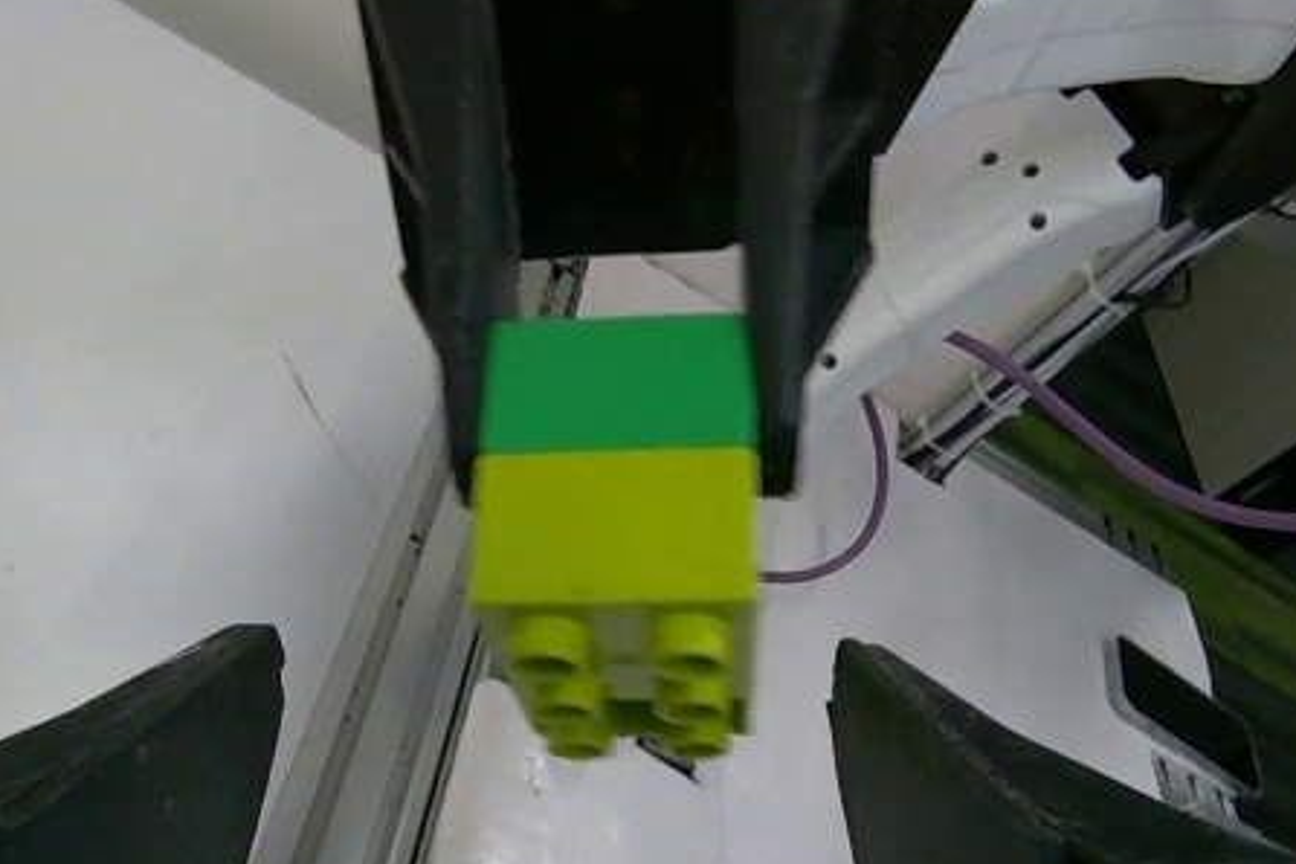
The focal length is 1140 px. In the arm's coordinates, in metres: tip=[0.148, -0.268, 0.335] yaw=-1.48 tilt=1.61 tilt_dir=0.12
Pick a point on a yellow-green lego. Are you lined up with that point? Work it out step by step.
Yellow-green lego: at (616, 581)
Going straight down, the gripper lands at: (547, 662)
Error right in the image ≈ -0.005 m (measured parallel to the ground, though from here the point appears right of the landing spot)
Error up in the image ≈ -0.007 m (measured parallel to the ground, though from here the point appears above the landing spot)
Image right, in the arm's axes = (cos(yaw), sin(yaw)) = (cos(-1.48), sin(-1.48)) = (0.091, -0.996)
Image up, in the arm's axes = (-sin(yaw), cos(yaw)) = (0.996, 0.091)
Move = error right × image right + error up × image up = -0.005 × (0.091, -0.996) + (-0.007) × (0.996, 0.091) = (-0.007, 0.004) m
Goal = tip + move = (0.148, -0.268) + (-0.007, 0.004) = (0.141, -0.264) m
Length of the move = √((-0.007)² + 0.004²) = 0.008 m
Lined up (within 0.02 m)? 0.008 < 0.02, so yes
